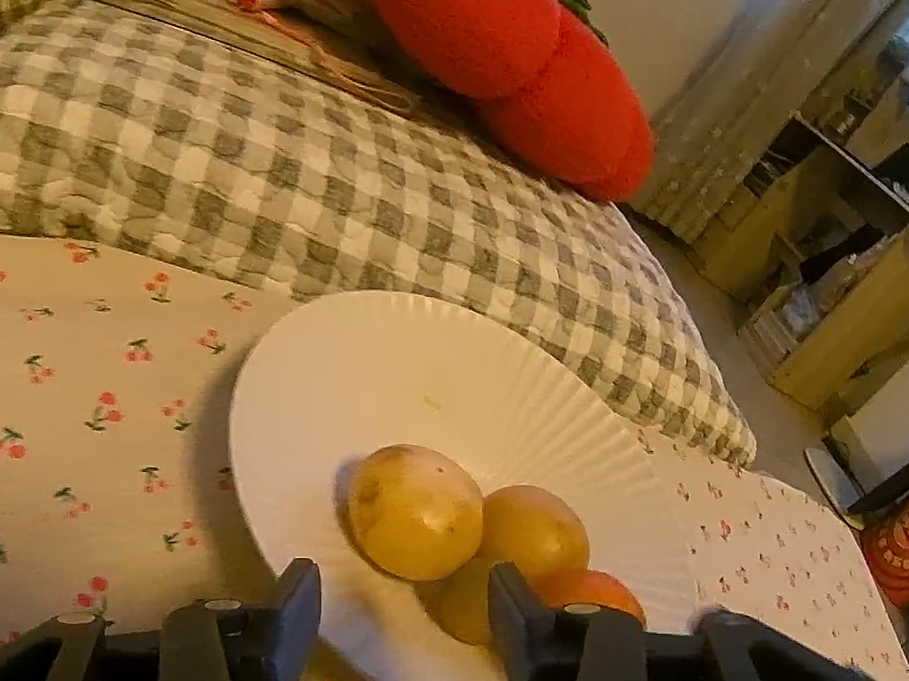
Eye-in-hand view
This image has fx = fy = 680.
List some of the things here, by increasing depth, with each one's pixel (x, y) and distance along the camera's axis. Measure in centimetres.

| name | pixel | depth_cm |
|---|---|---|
| orange fruit | [559, 590] | 21.5 |
| yellow round fruit | [462, 601] | 22.2 |
| yellow round fruit | [411, 510] | 22.2 |
| yellow round fruit | [528, 526] | 23.8 |

